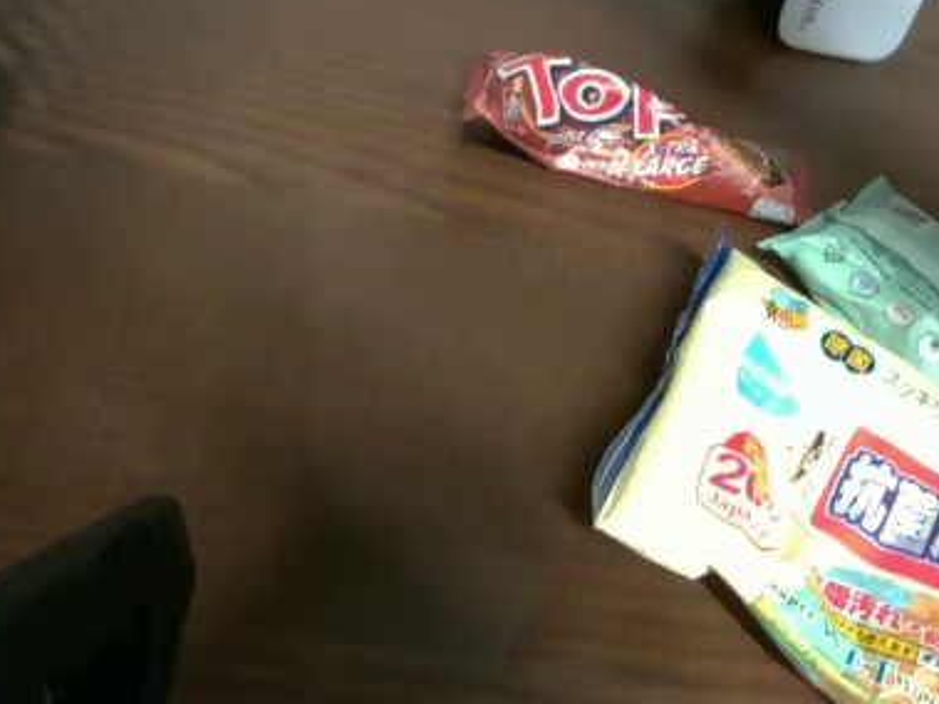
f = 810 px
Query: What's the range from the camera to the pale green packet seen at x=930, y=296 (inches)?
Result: Close to 12.6in.
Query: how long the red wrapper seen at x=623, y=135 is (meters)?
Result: It measures roughly 0.157m.
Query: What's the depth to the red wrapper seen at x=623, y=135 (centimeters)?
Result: Looks like 33.5cm.
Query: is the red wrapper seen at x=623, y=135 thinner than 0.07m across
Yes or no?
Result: Yes
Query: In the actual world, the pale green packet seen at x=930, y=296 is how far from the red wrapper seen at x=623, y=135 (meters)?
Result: Straight line: 0.139m.
